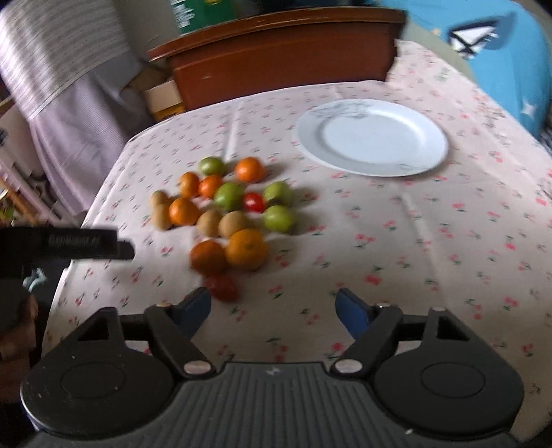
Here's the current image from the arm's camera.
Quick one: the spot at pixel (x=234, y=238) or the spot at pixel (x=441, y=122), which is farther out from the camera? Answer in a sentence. The spot at pixel (x=441, y=122) is deeper.
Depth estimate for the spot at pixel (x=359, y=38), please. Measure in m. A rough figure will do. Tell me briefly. 0.36 m or so.
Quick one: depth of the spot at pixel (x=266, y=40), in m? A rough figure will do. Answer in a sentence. The camera is 0.37 m from the spot at pixel (x=266, y=40).
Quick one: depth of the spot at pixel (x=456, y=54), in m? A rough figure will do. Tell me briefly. About 0.22 m.
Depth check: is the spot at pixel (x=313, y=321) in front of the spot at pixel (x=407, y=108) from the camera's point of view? Yes.
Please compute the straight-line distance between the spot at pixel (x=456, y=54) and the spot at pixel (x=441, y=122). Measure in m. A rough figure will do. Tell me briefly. Looks like 0.11 m.
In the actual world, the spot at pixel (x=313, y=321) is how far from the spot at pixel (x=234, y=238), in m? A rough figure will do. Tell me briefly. Somewhere around 0.09 m.
